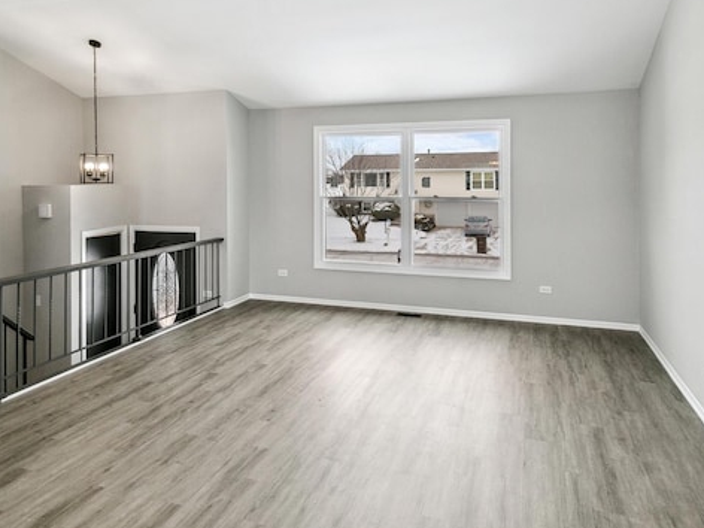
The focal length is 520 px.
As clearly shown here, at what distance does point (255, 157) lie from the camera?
7128 mm

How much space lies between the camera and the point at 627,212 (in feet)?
18.7

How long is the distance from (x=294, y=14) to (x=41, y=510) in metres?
4.14

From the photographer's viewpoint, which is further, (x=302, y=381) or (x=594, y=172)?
(x=594, y=172)

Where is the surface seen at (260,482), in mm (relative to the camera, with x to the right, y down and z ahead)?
(-473, 1121, 2713)

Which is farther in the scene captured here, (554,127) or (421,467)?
(554,127)

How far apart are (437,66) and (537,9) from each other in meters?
1.24

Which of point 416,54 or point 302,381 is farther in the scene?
point 416,54

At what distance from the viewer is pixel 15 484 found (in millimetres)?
2647

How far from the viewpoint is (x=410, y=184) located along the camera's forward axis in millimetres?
6603

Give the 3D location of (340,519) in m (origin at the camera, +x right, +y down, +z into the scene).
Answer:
(-0.05, 1.16, 2.41)

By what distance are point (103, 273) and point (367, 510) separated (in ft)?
17.6

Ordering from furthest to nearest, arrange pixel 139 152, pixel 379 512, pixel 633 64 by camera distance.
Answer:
pixel 139 152, pixel 633 64, pixel 379 512

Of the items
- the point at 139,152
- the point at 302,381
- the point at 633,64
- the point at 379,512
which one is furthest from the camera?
the point at 139,152

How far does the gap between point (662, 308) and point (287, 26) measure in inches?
167

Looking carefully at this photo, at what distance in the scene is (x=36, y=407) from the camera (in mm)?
3582

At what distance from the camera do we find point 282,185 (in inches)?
277

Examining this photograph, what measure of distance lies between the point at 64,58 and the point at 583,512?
259 inches

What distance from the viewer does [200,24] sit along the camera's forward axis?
4.91 m

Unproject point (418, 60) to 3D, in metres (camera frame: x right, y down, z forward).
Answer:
(0.68, -2.08, 5.28)

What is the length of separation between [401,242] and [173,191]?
3061 millimetres

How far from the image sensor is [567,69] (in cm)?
529

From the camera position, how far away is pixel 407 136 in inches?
258
